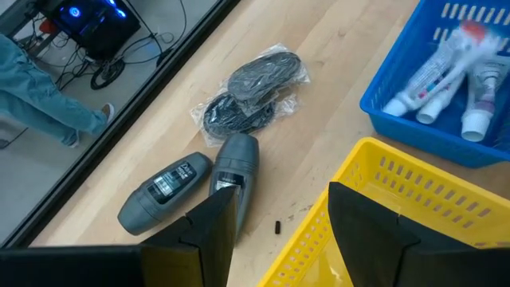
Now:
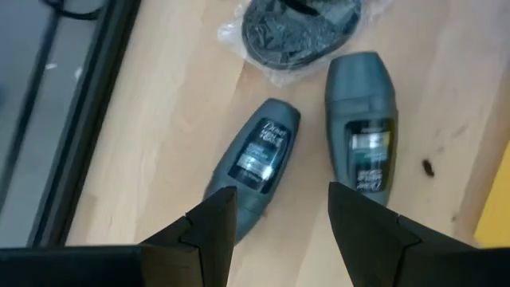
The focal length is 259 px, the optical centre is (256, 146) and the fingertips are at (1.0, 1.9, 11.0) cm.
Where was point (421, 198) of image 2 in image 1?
[267, 248]
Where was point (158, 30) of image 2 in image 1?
[165, 102]
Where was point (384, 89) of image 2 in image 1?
[252, 159]
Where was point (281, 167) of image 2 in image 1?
[181, 192]
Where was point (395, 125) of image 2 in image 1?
[247, 184]
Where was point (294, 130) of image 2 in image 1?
[200, 173]
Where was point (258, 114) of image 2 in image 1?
[185, 158]
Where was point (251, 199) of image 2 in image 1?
[153, 207]
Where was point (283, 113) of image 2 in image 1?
[200, 162]
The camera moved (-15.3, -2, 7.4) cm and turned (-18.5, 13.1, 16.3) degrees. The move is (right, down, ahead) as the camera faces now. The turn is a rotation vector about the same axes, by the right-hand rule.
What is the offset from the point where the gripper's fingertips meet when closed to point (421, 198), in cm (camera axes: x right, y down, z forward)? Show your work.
Same point in image 1: (267, 248)
Lens distortion: small
Corrected for the turn = (267, 248) rotated by (18.5, -13.1, -16.3) degrees = (224, 162)
Disparity in x = 224 - 421 = -197 px
Pixels from centre = 224 - 256 = -32 px
Depth = (focal length * move right - pixels from centre * move ahead) / disparity = (259 * (-15.3) - (-32) * 7.4) / (-197) = (-3962.7 - (-236.8)) / (-197) = -3725.9 / (-197) = 18.9 cm
Right of the camera ≈ 12.2 cm
Down from the camera ≈ 3.8 cm
Offset = (right, down, depth) - fingertips = (12.2, 3.8, 18.9) - (1.0, 1.9, 11.0) = (11.2, 1.9, 7.9) cm
Is that point where the fingertips would close? no
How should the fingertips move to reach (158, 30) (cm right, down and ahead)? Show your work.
Same point in image 1: (165, 102)
Lens distortion: small
Corrected for the turn = (165, 102) rotated by (18.5, -13.1, -16.3) degrees = (52, 42)
Disparity in x = 52 - 158 = -106 px
Pixels from centre = 52 - 256 = -204 px
Depth = (focal length * move right - pixels from centre * move ahead) / disparity = (259 * (-15.3) - (-204) * 7.4) / (-106) = (-3962.7 - (-1509.6)) / (-106) = -2453.1 / (-106) = 23.1 cm
Right of the camera = (x - centre x) * depth / focal length = (158 - 256) * 23.1 / 259 = -8.7 cm
Down from the camera = (y - centre y) * depth / focal length = (30 - 146) * 23.1 / 259 = -10.3 cm
Offset = (right, down, depth) - fingertips = (-8.7, -10.3, 23.1) - (1.0, 1.9, 11.0) = (-9.7, -12.2, 12.1) cm
Is that point where the fingertips would close? no
